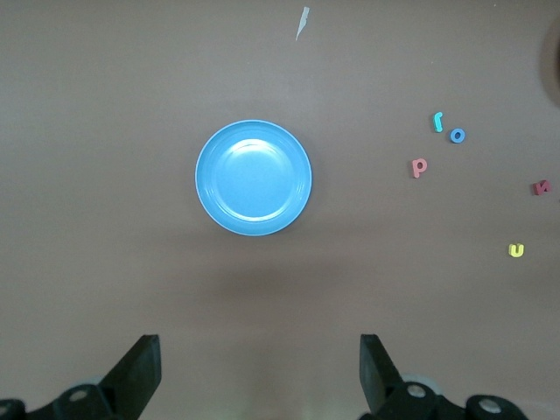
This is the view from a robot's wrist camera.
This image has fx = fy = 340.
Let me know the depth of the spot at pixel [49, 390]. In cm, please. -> 67 cm or so.
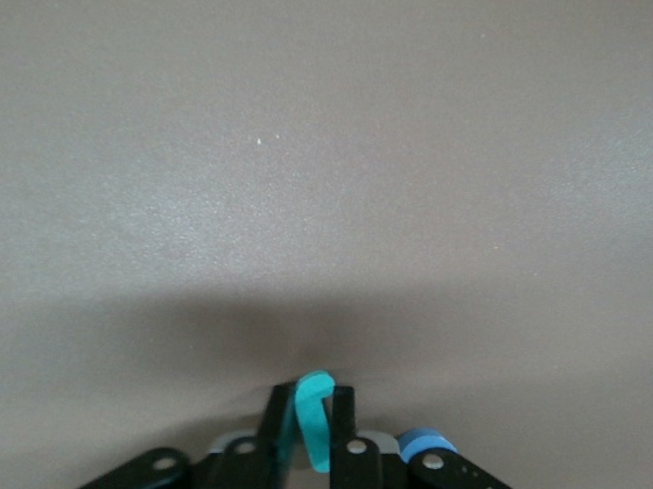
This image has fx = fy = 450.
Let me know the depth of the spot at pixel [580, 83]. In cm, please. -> 19 cm or so.
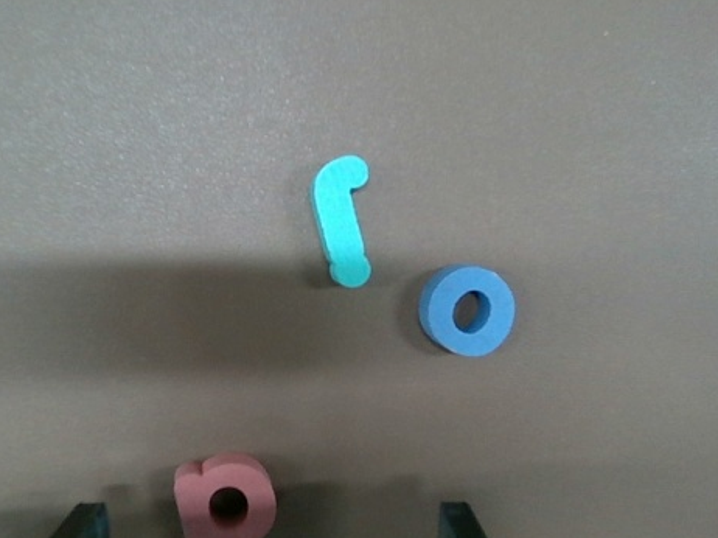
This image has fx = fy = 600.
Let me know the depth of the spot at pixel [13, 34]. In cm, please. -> 14 cm or so.
